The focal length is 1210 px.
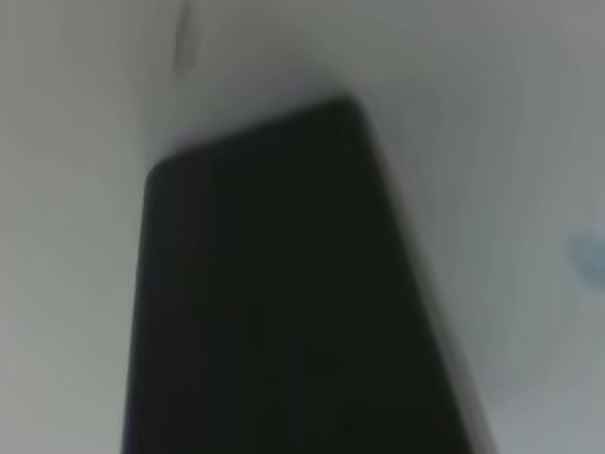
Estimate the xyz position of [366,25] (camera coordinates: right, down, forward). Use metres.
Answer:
(0.009, -0.029, 0.179)

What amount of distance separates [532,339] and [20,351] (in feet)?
0.280

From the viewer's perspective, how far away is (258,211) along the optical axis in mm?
161

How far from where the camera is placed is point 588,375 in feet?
0.701

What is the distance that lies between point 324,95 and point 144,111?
0.026 meters

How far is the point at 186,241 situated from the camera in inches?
6.31

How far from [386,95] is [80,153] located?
46 millimetres

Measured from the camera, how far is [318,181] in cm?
16.5

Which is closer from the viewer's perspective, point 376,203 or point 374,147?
point 376,203

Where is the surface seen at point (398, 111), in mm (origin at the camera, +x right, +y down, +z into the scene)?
(15, -18, 186)

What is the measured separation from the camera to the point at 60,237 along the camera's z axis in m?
0.192

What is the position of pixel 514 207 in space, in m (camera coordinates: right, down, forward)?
(0.034, -0.003, 0.196)

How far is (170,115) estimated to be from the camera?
183 mm

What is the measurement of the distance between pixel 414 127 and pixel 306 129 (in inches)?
0.71

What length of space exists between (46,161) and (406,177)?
5.4 centimetres

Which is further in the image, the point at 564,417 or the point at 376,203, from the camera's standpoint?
the point at 564,417

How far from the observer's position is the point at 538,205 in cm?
19.6

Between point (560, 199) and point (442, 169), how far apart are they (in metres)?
0.021

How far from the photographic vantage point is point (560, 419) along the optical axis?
0.218 m

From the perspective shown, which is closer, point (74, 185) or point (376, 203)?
point (376, 203)

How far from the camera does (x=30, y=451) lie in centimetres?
21.1
